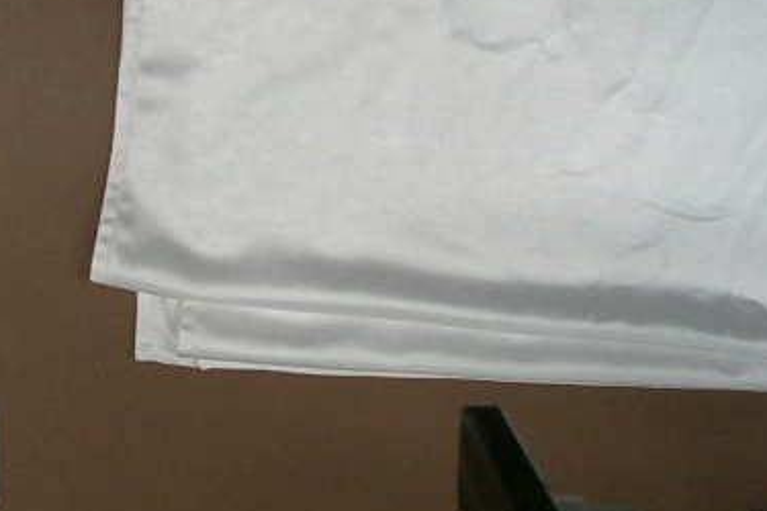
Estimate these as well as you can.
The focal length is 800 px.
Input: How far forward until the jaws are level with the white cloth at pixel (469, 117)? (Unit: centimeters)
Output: 38.9
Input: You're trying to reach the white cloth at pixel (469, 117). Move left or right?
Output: right
